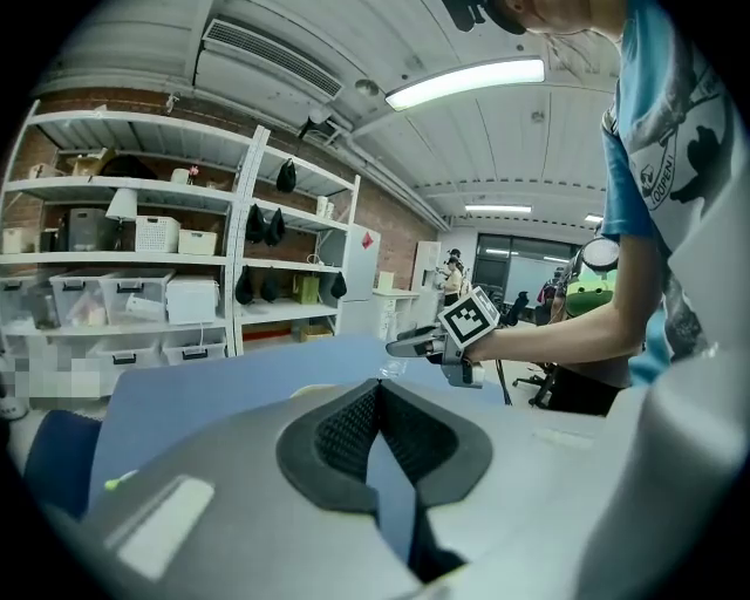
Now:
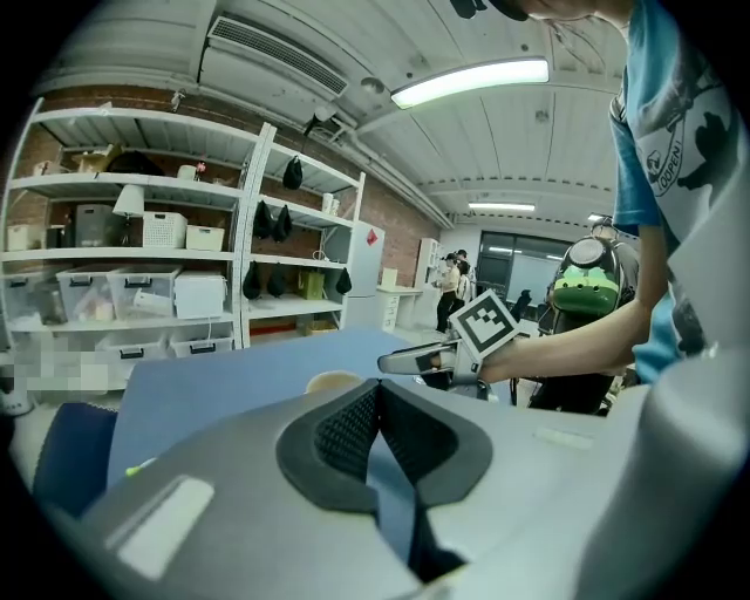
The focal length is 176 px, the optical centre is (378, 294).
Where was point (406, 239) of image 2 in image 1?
[402, 242]
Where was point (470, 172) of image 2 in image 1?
[466, 175]
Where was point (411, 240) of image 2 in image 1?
[408, 243]
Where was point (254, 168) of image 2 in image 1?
[247, 171]
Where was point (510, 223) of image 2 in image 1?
[506, 225]
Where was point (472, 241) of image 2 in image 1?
[469, 244]
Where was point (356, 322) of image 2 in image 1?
[352, 327]
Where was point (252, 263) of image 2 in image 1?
[245, 267]
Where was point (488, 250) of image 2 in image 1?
[484, 252]
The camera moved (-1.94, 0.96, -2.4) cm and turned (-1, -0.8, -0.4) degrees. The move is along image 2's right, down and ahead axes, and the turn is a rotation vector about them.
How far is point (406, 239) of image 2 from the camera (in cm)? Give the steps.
Match in image 1: (402, 242)
Lens distortion: small
Without the rotation = (402, 242) rotated by (1, 0.8, 0.4) degrees = (405, 239)
Shift in x = 405 − 406 = -1 px, too small to triangulate
Depth by eye ≈ 355.4 cm
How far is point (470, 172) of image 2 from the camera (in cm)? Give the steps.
Match in image 1: (466, 175)
Lens distortion: too large to triangulate
Depth by eye ≈ 238.7 cm
